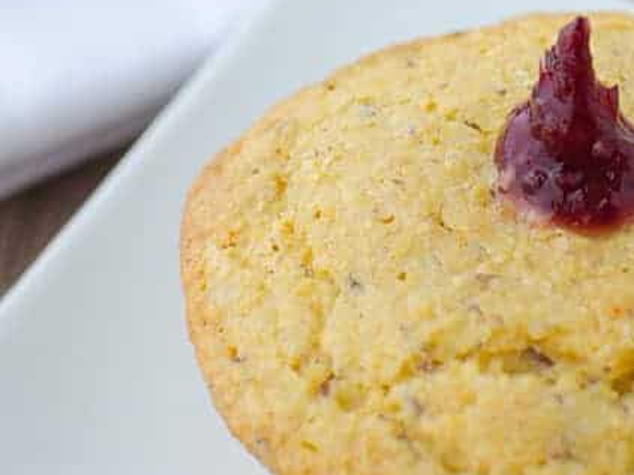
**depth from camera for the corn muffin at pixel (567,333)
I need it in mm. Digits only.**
308

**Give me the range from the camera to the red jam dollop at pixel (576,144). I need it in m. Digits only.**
0.315

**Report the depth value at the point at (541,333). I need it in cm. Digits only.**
30.8

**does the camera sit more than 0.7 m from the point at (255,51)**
no

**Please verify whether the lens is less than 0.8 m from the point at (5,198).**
yes

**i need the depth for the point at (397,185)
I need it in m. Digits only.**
0.324

